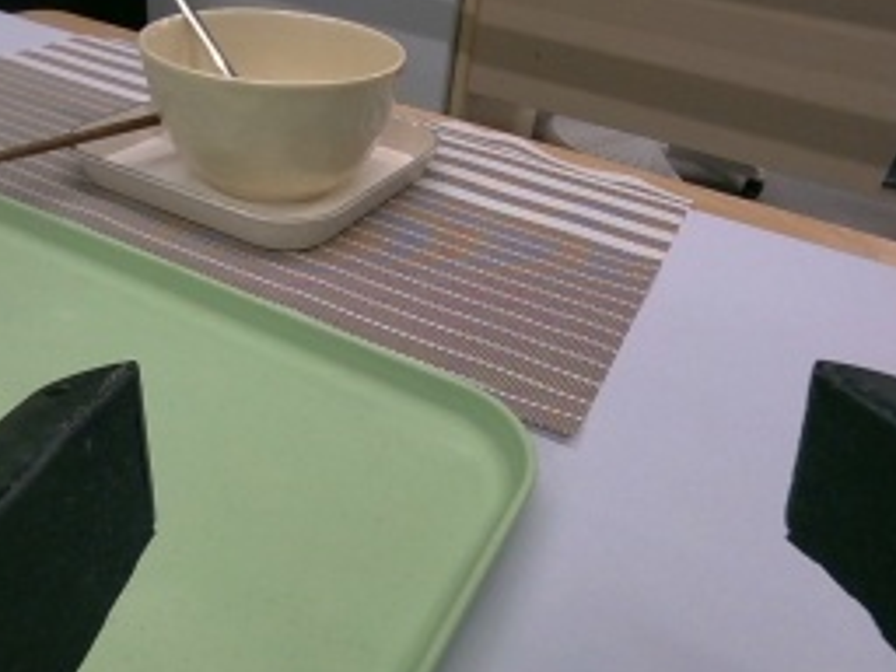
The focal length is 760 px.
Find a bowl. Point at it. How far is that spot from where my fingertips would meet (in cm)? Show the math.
Where the fingertips would meet: pixel (465, 393), depth ≈ 11.2 cm
Bowl: pixel (274, 131), depth ≈ 31.9 cm
Forward = object depth - fingertip depth = 31.9 - 11.2 = 20.7 cm
Right of the fingertips ≈ -6.3 cm
Down from the fingertips ≈ -9.8 cm
Total distance = √(forward² + right² + down²) = √(20.7² + (-6.3)² + (-9.8)²) = 23.8 cm
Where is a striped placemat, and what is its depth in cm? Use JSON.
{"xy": [491, 274], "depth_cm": 33.4}
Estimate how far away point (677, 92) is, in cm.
137.2
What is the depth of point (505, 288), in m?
0.326
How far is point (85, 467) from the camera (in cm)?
7.7
